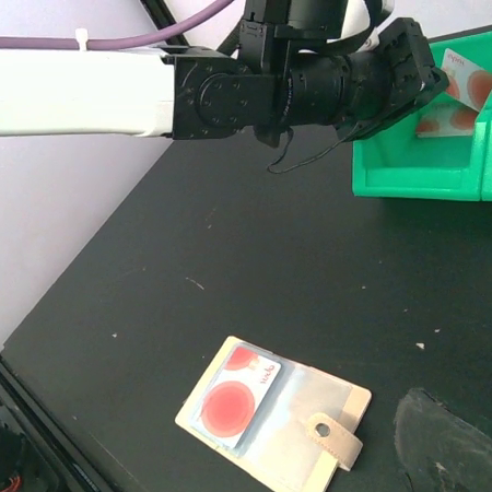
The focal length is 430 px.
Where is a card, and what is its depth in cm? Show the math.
Position in the image: (470, 84)
Endpoints: (453, 98), (473, 64)
Apparent size = √((473 - 453)² + (98 - 64)²) = 39 px
Physical size ≈ 3.9 cm
Distance = focal length · physical size / apparent size = 430 · 3.9 / 39 = 43.0 cm
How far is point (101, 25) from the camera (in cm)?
81.1
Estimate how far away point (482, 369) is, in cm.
30.4
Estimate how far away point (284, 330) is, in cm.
42.2
